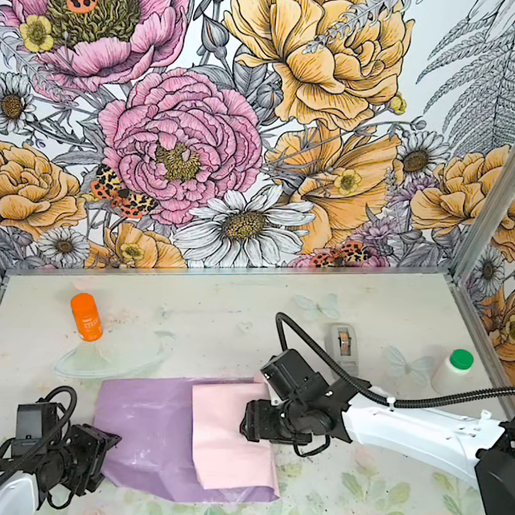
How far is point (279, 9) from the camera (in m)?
0.842
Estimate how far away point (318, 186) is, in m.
1.101
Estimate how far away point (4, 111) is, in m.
0.968
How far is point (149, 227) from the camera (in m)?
1.191
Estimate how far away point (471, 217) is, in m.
1.171
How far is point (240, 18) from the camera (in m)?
0.851
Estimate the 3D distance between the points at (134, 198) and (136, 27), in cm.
35.8
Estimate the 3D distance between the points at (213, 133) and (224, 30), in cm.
19.3
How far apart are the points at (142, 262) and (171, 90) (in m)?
0.457
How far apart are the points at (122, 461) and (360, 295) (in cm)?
70.1
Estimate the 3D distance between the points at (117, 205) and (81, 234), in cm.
13.8
